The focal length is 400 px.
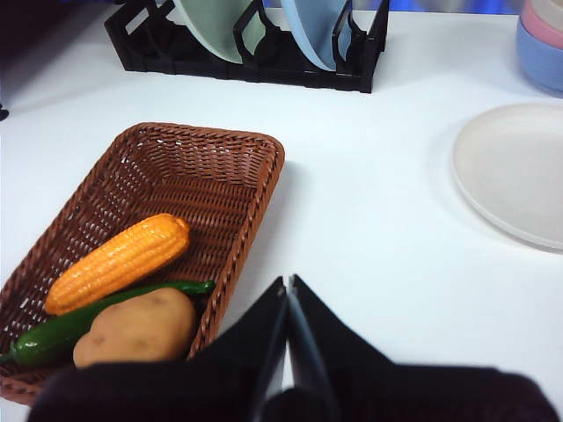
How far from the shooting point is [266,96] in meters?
0.574

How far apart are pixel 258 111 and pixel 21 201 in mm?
318

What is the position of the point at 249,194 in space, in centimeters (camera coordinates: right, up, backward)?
(-4.4, 1.7, -44.0)

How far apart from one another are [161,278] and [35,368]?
0.390 feet

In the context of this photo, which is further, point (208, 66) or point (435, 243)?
point (208, 66)

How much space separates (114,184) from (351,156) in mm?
270

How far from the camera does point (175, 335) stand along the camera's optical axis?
0.968 feet

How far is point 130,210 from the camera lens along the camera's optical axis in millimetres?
437

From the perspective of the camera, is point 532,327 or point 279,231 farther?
point 279,231

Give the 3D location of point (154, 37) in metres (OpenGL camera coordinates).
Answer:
(-0.210, 0.270, -0.624)

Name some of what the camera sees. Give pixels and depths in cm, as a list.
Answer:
- black dish rack (255, 52): 59.7 cm
- cucumber (63, 331): 30.4 cm
- corn (120, 261): 34.2 cm
- flat white plate (515, 171): 42.7 cm
- potato (136, 329): 28.6 cm

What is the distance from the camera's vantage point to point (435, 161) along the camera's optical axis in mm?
458

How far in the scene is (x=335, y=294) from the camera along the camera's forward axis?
0.369 metres

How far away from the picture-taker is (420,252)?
0.386 m

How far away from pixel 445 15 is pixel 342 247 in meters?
0.487

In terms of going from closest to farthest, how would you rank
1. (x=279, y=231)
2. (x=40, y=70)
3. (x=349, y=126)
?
1. (x=279, y=231)
2. (x=349, y=126)
3. (x=40, y=70)

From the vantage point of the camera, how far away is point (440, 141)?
47.7 centimetres

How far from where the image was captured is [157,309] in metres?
0.300
